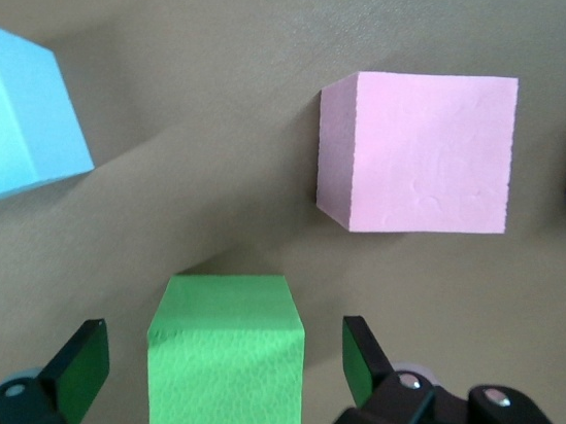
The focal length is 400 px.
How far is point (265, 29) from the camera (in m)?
0.196
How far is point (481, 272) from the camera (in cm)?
21.6
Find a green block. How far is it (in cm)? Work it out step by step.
Pixel: (225, 332)
Edges: (148, 350), (303, 350)
Size in the image = 303 - 148 = 155 px
Real size: about 5.7 cm
Distance from the camera = focal length * real size / size in the image = 400 * 5.7 / 155 = 14.7 cm
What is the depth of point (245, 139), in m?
0.202
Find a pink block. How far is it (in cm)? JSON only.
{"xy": [415, 147], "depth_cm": 14.6}
